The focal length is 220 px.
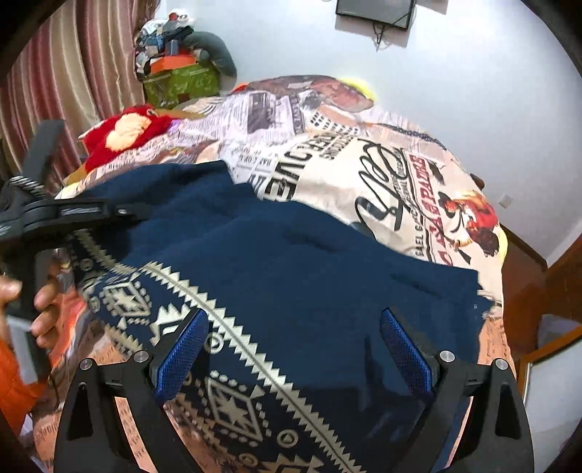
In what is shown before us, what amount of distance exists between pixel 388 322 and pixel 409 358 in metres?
0.03

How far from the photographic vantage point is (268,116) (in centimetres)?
47.5

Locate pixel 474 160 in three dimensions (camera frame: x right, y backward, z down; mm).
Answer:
(1144, -995, -536)

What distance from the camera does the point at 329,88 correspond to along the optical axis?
0.52 meters

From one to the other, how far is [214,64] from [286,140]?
4.651 feet

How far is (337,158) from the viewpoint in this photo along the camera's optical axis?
30.7 cm

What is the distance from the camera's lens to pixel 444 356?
63 millimetres

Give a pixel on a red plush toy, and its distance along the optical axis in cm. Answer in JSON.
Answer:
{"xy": [127, 135], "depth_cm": 42.0}

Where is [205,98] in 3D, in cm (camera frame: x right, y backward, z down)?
(-43.1, -86.1, -72.2)

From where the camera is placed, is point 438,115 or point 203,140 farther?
point 438,115

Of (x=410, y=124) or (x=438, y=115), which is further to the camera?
(x=438, y=115)

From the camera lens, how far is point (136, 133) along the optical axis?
43.8cm

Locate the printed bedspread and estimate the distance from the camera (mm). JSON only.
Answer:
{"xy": [349, 161], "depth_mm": 305}

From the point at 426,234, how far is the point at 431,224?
4.0 centimetres

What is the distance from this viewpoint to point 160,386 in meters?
0.05

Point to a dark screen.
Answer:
(374, 10)

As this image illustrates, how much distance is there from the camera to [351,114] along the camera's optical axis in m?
0.50

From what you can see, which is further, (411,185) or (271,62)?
(271,62)

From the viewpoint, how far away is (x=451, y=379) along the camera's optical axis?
0.164 feet

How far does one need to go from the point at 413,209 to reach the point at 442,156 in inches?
10.84
